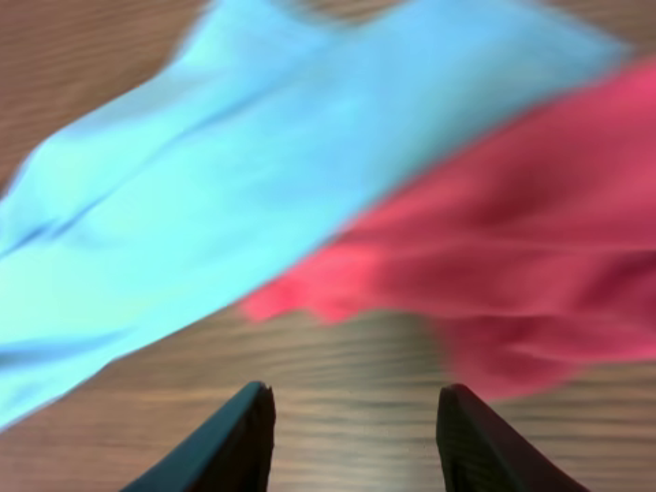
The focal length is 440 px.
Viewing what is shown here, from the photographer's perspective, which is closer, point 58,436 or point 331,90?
point 331,90

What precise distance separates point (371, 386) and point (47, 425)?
0.185 metres

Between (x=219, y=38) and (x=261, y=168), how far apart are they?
0.191ft

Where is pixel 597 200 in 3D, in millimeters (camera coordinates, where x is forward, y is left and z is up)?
(169, -107, 18)

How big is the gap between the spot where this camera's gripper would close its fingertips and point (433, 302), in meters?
0.106

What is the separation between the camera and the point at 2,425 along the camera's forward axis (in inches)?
10.24

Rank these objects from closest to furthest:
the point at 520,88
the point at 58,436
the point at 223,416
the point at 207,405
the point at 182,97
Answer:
the point at 223,416 < the point at 520,88 < the point at 182,97 < the point at 207,405 < the point at 58,436

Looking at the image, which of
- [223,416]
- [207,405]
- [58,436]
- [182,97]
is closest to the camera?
[223,416]

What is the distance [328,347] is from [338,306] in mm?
21

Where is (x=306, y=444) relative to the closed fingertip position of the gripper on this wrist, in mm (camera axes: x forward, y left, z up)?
(123, 16, -63)

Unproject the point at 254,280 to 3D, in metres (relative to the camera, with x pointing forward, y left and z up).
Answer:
(0.210, 0.034, -0.016)

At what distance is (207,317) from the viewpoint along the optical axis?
8.64 inches

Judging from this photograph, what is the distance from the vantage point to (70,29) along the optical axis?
0.212 meters

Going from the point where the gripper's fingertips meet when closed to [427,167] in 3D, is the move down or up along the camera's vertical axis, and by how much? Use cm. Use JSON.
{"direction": "up", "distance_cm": 6.7}

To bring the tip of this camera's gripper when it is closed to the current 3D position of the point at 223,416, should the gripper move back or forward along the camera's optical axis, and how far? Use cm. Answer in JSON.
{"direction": "back", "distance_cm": 1.8}

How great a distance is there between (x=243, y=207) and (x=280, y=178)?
0.022m

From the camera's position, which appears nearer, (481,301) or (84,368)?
(481,301)

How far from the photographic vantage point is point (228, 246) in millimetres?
211

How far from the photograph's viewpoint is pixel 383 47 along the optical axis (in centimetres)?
18.0

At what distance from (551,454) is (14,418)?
28.3 centimetres

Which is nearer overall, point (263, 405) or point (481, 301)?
point (263, 405)

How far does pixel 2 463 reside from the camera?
0.869ft

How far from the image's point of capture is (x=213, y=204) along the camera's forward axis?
0.209 meters

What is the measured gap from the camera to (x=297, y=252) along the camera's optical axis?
0.202 m

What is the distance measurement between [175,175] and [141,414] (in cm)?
12.7

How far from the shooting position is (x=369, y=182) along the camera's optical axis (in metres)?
0.190

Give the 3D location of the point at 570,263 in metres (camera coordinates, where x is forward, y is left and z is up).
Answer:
(0.176, -0.100, -0.007)
